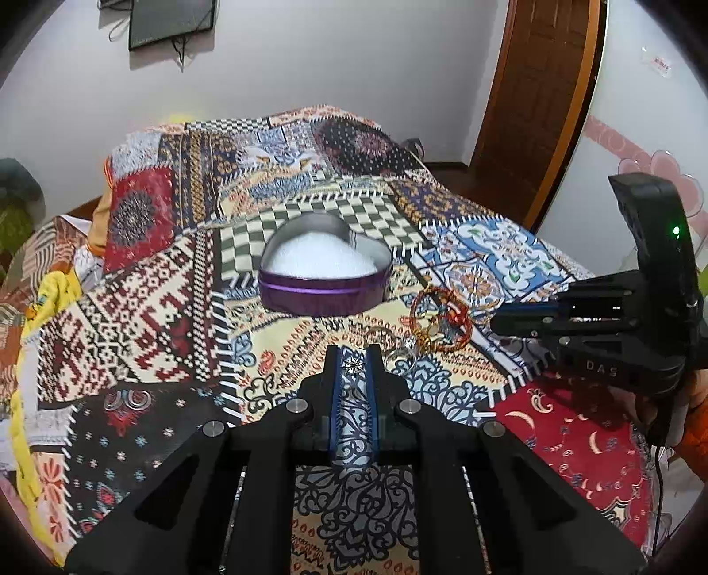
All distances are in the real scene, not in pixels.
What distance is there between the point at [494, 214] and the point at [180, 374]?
42.1 cm
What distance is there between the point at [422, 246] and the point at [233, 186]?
35.9 cm
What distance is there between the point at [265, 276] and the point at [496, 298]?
19.9 cm
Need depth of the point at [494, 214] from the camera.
35.8 cm
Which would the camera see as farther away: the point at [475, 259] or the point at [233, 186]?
The point at [233, 186]
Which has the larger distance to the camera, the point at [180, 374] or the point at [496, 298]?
The point at [496, 298]
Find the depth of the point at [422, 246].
27.5 cm
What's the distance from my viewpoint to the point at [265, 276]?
17.4 cm
